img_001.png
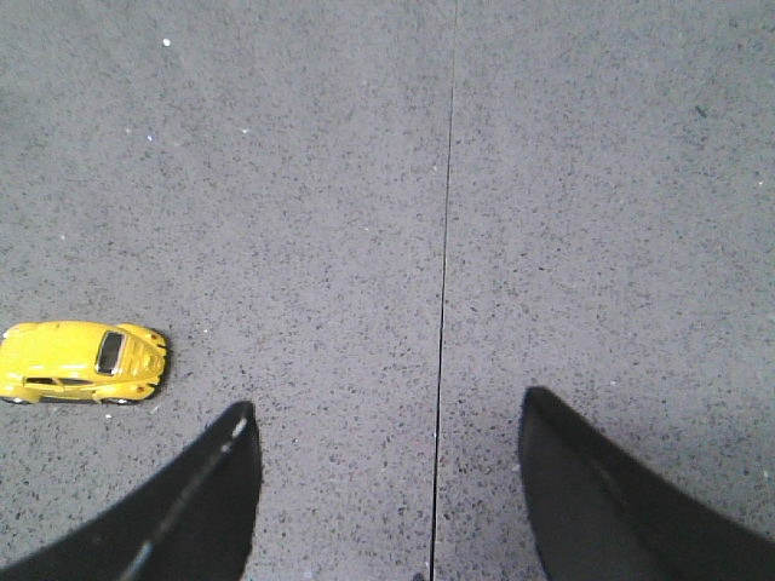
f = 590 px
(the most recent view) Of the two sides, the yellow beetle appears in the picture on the left.
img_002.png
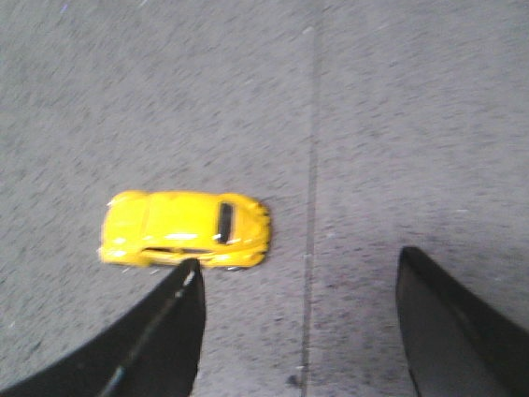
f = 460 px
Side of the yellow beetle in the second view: left.
